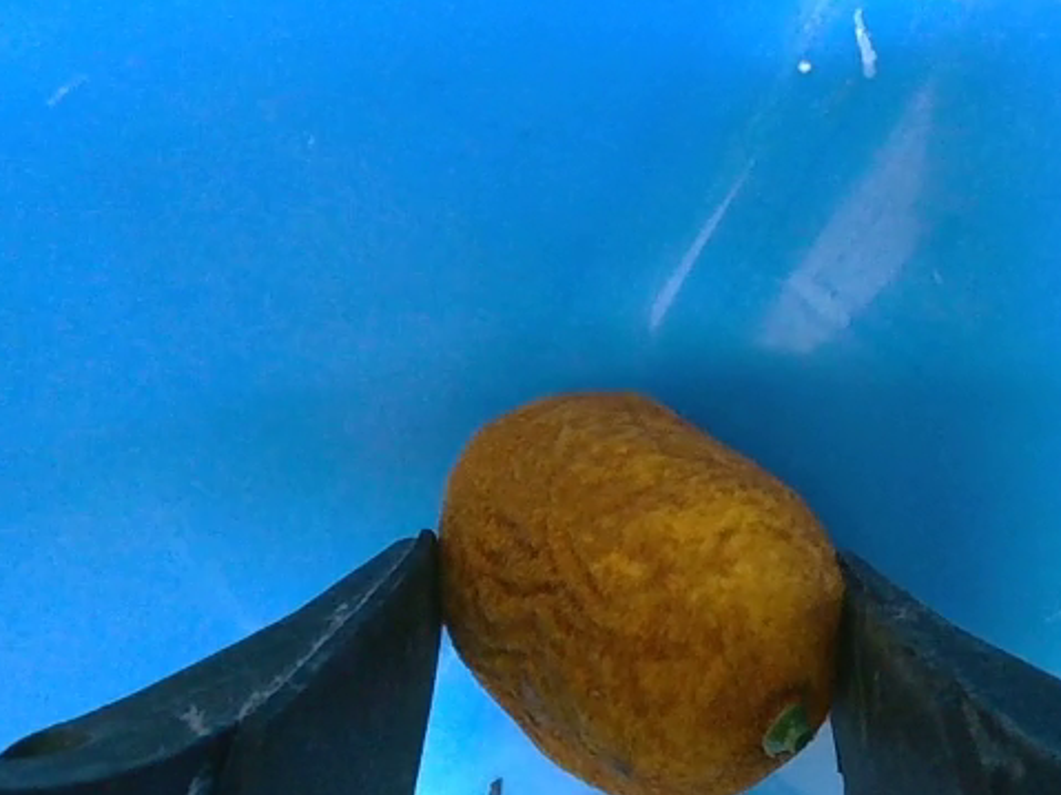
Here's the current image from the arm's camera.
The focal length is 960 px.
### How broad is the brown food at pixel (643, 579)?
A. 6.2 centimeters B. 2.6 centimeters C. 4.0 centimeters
A. 6.2 centimeters

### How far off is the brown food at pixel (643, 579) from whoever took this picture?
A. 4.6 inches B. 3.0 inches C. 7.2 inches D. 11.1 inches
A. 4.6 inches

